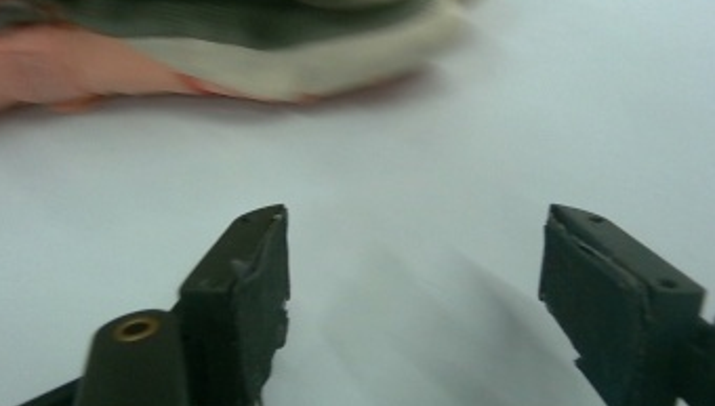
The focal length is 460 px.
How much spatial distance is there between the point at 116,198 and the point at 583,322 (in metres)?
0.137

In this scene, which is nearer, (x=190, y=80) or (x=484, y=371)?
(x=484, y=371)

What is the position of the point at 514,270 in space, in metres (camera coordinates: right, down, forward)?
(0.044, 0.019, 0.126)

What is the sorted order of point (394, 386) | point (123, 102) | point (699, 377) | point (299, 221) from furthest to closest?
point (123, 102)
point (299, 221)
point (394, 386)
point (699, 377)

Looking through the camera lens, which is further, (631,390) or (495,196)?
(495,196)

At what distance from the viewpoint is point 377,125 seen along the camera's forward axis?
0.519 feet

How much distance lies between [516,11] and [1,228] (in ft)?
0.661

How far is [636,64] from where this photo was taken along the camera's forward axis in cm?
16.9

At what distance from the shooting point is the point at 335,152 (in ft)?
0.500

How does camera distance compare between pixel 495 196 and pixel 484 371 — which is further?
pixel 495 196

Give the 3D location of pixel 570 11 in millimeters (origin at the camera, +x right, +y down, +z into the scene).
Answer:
(90, -80, 189)

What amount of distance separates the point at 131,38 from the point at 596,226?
135 millimetres

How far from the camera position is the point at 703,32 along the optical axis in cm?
17.9

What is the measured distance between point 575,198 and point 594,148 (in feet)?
0.074

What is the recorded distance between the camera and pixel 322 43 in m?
0.147

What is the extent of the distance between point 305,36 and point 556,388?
0.406ft

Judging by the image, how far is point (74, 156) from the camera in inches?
6.21

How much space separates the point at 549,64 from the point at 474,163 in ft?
0.191

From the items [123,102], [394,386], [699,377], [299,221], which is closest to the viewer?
[699,377]

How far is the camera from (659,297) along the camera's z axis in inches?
2.50

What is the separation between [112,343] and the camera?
0.063 meters

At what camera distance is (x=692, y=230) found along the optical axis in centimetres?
12.9

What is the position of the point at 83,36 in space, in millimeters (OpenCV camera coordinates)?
(-81, -49, 139)
